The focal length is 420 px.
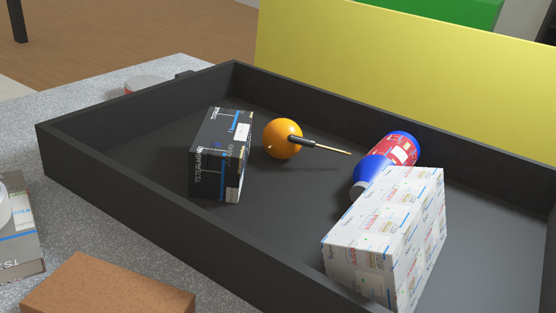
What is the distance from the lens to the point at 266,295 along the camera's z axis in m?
0.39

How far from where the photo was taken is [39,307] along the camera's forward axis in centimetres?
35.3

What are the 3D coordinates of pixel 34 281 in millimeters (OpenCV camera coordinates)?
(-238, 122, 406)

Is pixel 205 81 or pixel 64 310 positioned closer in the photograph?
pixel 64 310

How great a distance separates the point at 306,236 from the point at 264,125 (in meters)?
0.29

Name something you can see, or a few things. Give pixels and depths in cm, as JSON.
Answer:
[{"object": "screwdriver", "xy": [310, 143], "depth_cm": 61.2}, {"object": "box", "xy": [219, 155], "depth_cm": 50.8}, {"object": "bottle", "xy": [381, 156], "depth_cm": 56.9}]

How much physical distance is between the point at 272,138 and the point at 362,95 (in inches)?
26.38

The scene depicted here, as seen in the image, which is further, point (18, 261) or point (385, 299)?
point (18, 261)

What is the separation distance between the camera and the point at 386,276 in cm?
34.9

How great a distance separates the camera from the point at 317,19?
3.940 ft

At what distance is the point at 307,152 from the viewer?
0.68 meters

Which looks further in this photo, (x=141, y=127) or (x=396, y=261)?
(x=141, y=127)

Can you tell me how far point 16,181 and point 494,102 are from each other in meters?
1.02

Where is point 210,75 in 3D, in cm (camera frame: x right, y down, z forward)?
(-12.2, -14.7, 75.6)

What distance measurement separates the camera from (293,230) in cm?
51.2

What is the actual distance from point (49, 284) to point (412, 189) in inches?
14.23

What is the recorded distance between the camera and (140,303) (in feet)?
1.21

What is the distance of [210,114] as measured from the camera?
59.9cm
